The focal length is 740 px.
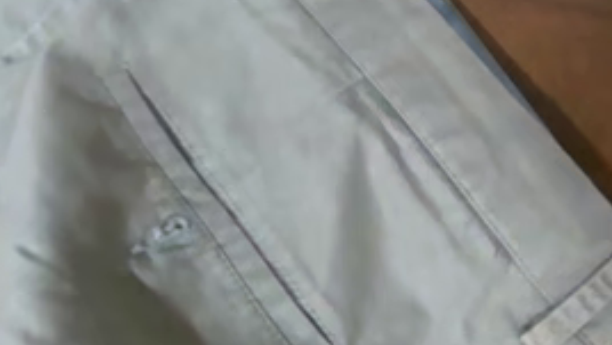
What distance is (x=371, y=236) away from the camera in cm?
25.5

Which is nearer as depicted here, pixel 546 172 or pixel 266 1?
pixel 546 172

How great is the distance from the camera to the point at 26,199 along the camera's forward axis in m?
0.268

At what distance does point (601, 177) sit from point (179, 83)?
6.20 inches

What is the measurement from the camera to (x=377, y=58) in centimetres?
26.8

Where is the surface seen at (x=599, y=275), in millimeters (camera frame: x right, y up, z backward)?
(94, -33, -238)

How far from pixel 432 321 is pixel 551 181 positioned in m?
0.061

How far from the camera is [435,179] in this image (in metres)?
0.254

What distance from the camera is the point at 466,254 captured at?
9.80 inches

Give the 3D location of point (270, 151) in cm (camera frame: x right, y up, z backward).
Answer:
(-1.3, 0.7, -26.7)

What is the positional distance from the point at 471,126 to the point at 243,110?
0.268 feet

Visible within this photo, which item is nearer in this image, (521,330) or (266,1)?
(521,330)

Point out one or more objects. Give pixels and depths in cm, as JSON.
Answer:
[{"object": "waistband", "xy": [460, 108], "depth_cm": 25.8}]

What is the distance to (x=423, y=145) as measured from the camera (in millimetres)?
257

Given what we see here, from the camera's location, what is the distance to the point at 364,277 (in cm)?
25.4

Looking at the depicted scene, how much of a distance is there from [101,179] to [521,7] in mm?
170

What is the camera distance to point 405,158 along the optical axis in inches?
10.11
